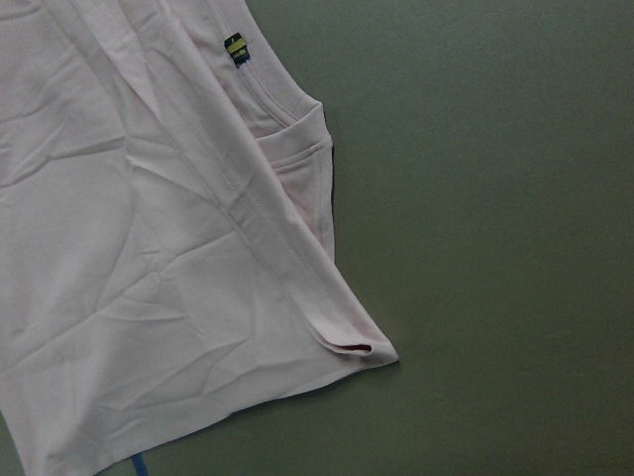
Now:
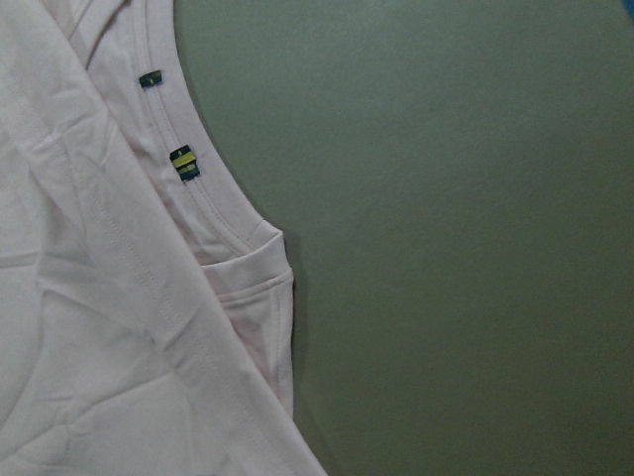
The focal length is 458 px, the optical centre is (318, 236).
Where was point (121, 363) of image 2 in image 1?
[196, 222]
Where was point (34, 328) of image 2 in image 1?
[127, 198]
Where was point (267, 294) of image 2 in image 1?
[311, 158]
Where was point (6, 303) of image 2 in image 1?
[105, 179]
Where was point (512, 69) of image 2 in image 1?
out of view
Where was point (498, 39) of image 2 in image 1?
out of view
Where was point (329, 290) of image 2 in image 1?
[362, 152]
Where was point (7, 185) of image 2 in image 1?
[97, 81]
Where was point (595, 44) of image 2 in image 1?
out of view
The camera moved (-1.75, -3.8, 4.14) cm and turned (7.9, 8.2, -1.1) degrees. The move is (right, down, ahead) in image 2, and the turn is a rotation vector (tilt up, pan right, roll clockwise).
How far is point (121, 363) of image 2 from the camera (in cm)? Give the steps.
Match in image 1: (196, 222)
Lens distortion: small
Without the rotation = (196, 222) rotated by (-7.9, -8.2, 1.1) degrees = (121, 283)
Disparity in y = 283 − 363 = -80 px
Pixels from centre = 283 − 236 = 47 px
Depth = (focal length × move down − pixels from centre × move ahead) / disparity = (458 × (-3.8) − 47 × 4.14) / (-80) = (-1740.4 − 194.58) / (-80) = -1934.98 / (-80) = 24.2 cm
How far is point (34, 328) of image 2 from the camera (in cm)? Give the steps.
Match in image 1: (127, 198)
Lens distortion: small
Without the rotation = (127, 198) rotated by (-7.9, -8.2, 1.1) degrees = (45, 256)
Disparity in y = 256 − 328 = -72 px
Pixels from centre = 256 − 236 = 20 px
Depth = (focal length × move down − pixels from centre × move ahead) / disparity = (458 × (-3.8) − 20 × 4.14) / (-72) = (-1740.4 − 82.8) / (-72) = -1823.2 / (-72) = 25.3 cm
